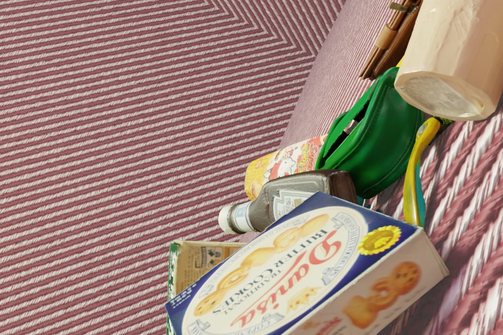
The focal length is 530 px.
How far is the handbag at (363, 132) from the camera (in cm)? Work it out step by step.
Edge pixels: (316, 169), (397, 91)
Real size across the view: about 12.2 cm
Apparent size = sqrt((397 - 316)^2 + (169 - 91)^2) = 112 px
Distance = focal length * real size / apparent size = 530 * 12.2 / 112 = 57.7 cm
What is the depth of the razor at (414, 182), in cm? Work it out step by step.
Edge pixels: (436, 117), (408, 223)
Real size across the view: about 9.5 cm
Apparent size = sqrt((436 - 408)^2 + (223 - 117)^2) = 110 px
Distance = focal length * real size / apparent size = 530 * 9.5 / 110 = 45.8 cm
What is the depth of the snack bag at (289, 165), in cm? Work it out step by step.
Edge pixels: (243, 184), (323, 145)
Real size across the view: about 14.1 cm
Apparent size = sqrt((323 - 243)^2 + (184 - 145)^2) = 89 px
Distance = focal length * real size / apparent size = 530 * 14.1 / 89 = 84.0 cm
